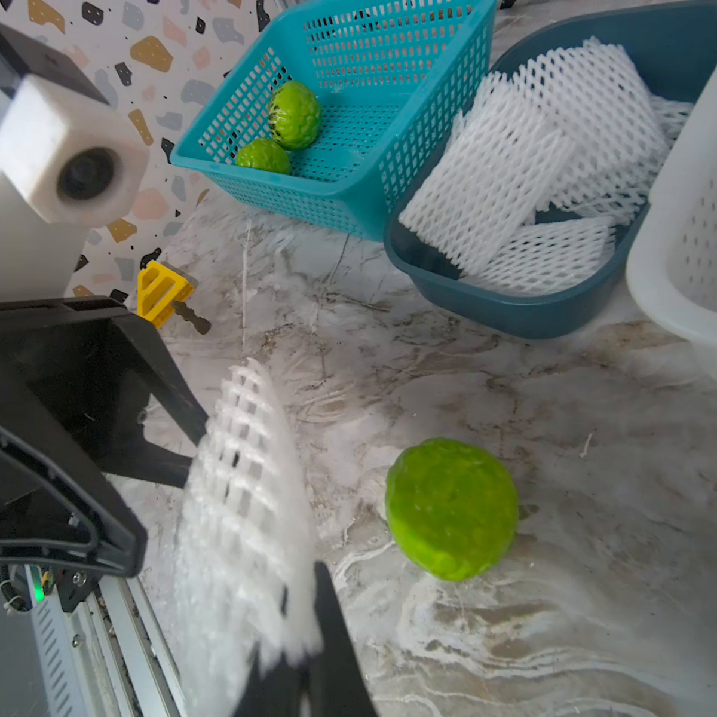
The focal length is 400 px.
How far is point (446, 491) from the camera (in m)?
0.212
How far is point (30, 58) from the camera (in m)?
0.111
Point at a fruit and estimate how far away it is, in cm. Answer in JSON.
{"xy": [450, 494], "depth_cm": 21.1}
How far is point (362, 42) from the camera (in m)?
0.496
